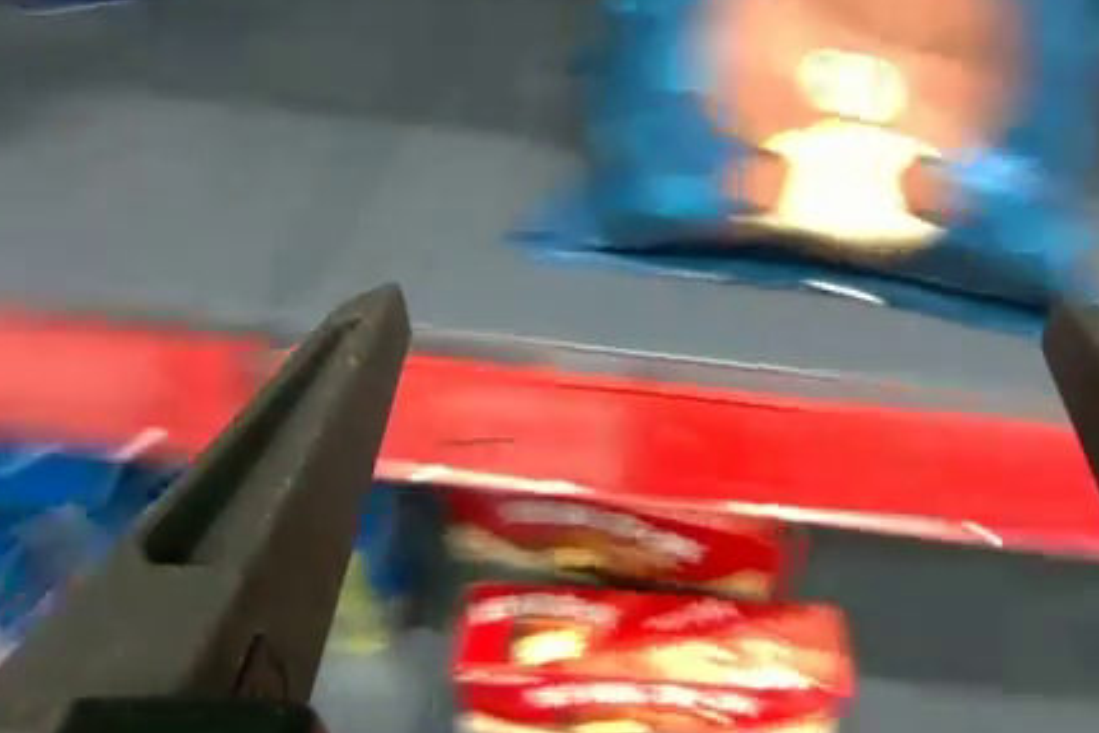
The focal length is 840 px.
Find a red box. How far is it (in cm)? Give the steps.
Location: (594, 668)
Endpoints: (456, 657), (852, 685)
Apparent span = sqrt((852 - 456)**2 + (685 - 657)**2) = 397 px
Actual span ~ 23.6 cm
Depth = focal length * actual span / apparent span = 840 * 23.6 / 397 = 49.9 cm
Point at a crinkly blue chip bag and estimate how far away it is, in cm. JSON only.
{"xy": [856, 75], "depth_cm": 24.4}
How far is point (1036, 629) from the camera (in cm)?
65.5
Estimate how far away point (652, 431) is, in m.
0.264
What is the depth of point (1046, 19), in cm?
23.8
